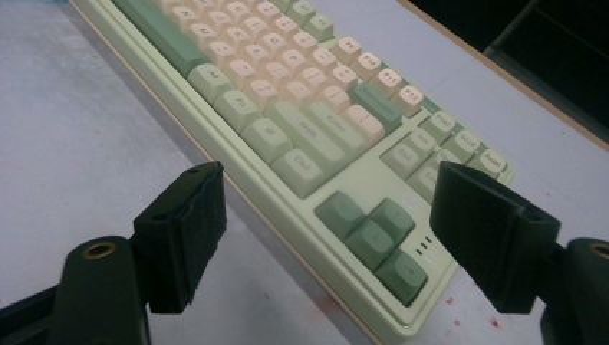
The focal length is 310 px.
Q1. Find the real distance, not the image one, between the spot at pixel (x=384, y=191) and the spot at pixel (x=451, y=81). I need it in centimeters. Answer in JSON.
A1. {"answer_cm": 23.0}

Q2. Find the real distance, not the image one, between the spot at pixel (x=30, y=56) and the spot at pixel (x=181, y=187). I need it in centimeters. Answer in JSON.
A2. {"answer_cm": 16.5}

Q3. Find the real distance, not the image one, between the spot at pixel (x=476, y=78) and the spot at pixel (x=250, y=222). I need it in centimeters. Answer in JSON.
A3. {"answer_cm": 33.2}

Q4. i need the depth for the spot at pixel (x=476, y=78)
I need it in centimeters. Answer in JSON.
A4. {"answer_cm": 35.9}

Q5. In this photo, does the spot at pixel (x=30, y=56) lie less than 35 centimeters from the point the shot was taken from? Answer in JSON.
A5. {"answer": true}

